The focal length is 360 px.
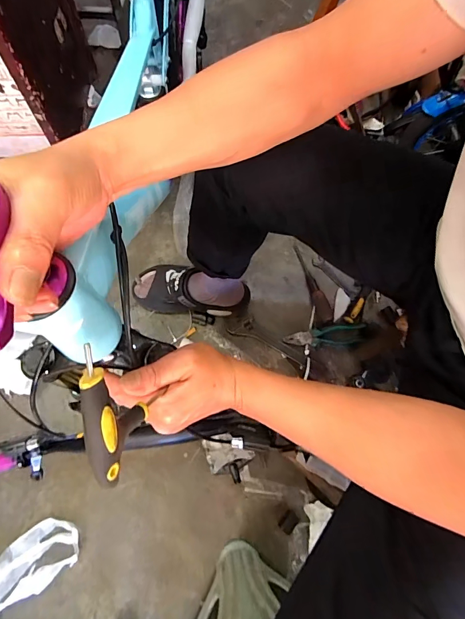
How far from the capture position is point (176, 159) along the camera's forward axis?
267 millimetres

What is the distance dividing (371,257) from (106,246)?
33.0 cm

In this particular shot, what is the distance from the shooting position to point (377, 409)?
1.113 feet

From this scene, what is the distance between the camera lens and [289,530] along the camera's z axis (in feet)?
2.486

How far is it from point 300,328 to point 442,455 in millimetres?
575

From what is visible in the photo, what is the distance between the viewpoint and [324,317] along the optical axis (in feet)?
2.812

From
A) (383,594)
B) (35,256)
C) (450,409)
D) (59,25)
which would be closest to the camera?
(35,256)

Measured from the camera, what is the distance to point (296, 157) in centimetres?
41.3

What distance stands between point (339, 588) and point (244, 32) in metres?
1.676

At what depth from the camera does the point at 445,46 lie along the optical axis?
241 mm

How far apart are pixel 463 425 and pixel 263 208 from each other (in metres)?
0.292

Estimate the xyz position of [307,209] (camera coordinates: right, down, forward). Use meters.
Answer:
(0.094, -0.133, 0.449)

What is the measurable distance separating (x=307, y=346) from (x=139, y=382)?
1.908 ft

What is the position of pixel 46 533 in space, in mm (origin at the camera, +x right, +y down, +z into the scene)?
(-351, 403, 736)

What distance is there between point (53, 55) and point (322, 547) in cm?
116.1

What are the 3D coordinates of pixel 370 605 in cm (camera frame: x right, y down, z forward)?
(13.5, 28.6, 42.8)

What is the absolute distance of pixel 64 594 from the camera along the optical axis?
72.8 centimetres

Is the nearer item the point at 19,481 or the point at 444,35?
the point at 444,35

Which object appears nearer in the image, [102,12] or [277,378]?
[277,378]

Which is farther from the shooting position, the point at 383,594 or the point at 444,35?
the point at 383,594

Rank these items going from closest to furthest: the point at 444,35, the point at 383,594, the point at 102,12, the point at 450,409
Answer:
the point at 444,35
the point at 450,409
the point at 383,594
the point at 102,12

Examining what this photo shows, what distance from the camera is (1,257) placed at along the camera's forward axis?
0.535 ft

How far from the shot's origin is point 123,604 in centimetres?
72.3
